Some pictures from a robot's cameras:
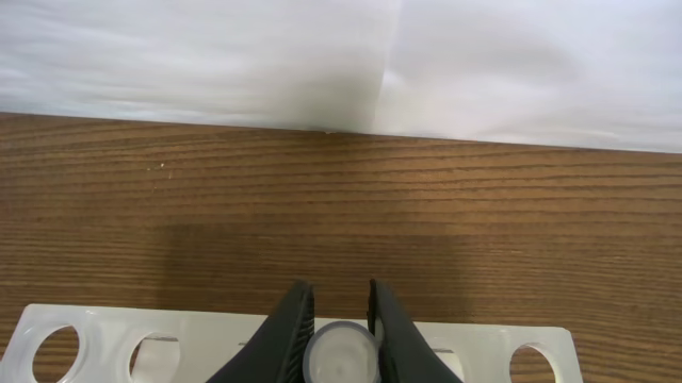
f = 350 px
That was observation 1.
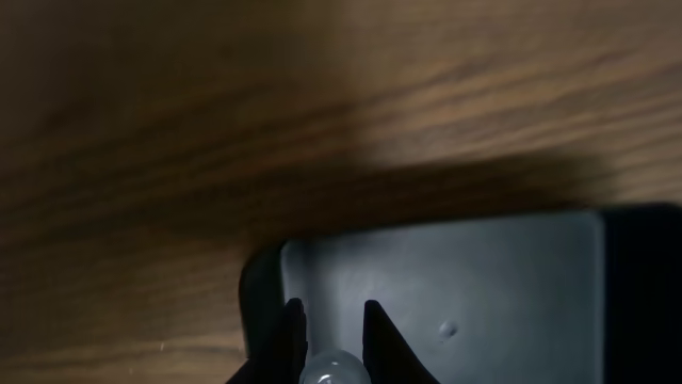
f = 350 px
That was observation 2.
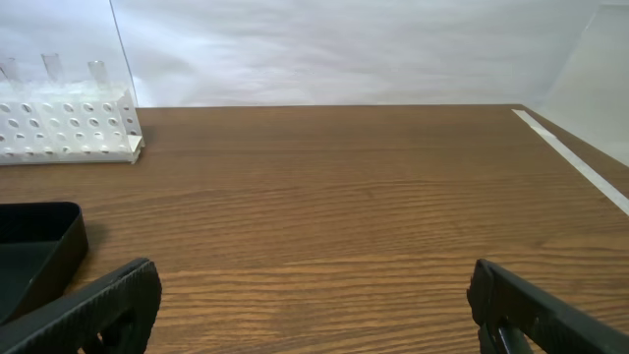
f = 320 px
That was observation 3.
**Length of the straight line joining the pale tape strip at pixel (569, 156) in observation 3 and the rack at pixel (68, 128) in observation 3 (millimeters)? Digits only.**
731

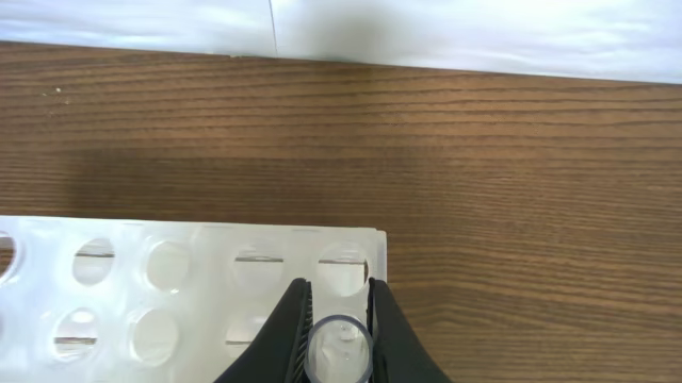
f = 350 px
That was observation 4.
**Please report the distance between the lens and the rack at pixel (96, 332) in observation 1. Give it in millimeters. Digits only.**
114

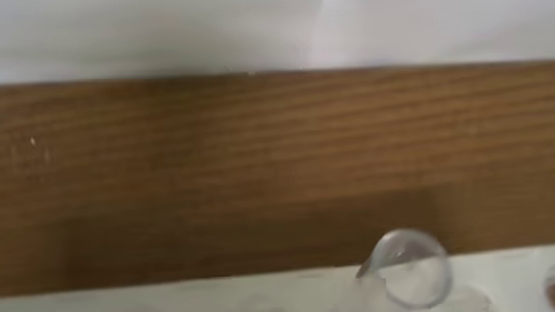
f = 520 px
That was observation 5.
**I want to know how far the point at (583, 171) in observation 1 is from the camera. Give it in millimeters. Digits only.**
260

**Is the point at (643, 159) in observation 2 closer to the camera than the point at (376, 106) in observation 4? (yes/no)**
Yes

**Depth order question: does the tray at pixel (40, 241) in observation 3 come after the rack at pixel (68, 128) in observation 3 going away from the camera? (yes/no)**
No

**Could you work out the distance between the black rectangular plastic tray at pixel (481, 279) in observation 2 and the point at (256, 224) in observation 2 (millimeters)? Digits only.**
118

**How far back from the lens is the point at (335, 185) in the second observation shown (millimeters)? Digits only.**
171

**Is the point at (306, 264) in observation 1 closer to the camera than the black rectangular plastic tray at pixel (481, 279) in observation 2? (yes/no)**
No

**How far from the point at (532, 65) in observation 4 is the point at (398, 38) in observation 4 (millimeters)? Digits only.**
106

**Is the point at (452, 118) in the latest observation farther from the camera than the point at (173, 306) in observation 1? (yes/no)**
Yes

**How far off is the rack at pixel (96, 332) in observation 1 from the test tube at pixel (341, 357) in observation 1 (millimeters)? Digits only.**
91

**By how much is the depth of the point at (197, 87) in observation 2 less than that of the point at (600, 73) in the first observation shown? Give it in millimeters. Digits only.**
46

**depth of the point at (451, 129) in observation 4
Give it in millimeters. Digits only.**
249

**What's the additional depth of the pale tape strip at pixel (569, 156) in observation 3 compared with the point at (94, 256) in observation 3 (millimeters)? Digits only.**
216

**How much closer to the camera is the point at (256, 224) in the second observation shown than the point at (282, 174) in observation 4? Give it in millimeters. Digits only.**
60

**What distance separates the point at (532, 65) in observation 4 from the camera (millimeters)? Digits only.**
260

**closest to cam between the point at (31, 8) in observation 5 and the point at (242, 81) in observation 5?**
point at (31, 8) in observation 5

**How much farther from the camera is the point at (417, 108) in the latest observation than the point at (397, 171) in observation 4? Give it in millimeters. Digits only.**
59

